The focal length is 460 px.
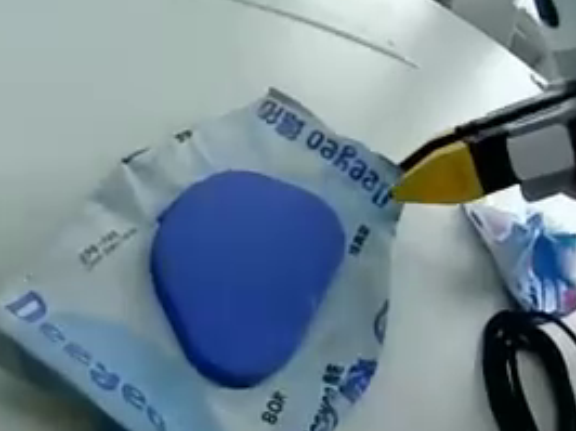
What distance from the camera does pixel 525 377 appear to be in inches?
9.85

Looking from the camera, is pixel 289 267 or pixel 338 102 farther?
pixel 338 102

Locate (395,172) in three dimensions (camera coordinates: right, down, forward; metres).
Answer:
(0.061, -0.025, 0.254)

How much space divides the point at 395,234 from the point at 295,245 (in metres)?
0.07

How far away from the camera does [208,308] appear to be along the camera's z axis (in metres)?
0.15

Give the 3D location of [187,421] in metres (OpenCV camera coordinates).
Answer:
(-0.028, 0.061, 0.124)

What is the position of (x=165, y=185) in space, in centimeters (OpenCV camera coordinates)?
(-4.9, -1.3, 18.0)

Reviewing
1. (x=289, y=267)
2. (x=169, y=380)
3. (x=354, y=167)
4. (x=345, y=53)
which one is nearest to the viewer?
(x=169, y=380)

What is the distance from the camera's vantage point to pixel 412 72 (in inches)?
19.96

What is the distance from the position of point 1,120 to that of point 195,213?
0.334 feet

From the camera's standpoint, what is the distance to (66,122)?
0.19 m

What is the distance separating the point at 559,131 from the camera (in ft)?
0.61

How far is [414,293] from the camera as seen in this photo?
0.785 ft

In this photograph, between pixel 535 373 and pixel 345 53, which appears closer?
pixel 535 373

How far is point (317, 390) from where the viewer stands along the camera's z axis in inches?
6.35

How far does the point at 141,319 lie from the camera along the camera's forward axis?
0.458 ft

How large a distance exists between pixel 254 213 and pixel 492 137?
126 mm

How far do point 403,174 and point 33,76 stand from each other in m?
0.21

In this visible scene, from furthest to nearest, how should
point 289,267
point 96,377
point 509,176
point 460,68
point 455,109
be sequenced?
1. point 460,68
2. point 455,109
3. point 509,176
4. point 289,267
5. point 96,377

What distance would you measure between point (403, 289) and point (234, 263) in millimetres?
106

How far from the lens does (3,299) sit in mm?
104

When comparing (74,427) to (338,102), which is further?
(338,102)

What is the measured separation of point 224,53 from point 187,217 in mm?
179
